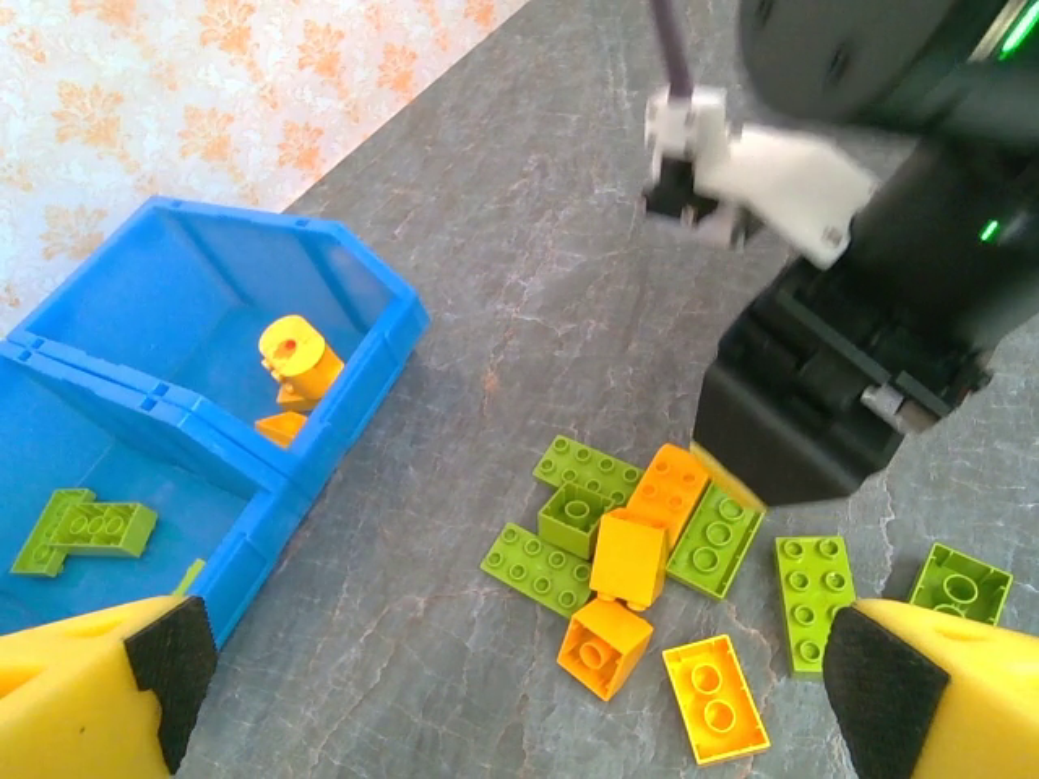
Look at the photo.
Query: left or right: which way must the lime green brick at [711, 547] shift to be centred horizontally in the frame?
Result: Left.
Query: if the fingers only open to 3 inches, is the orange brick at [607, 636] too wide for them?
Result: No.
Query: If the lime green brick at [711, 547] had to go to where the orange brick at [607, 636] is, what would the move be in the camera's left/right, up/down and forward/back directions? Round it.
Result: Left 2 inches, then down 1 inch, then back 1 inch.
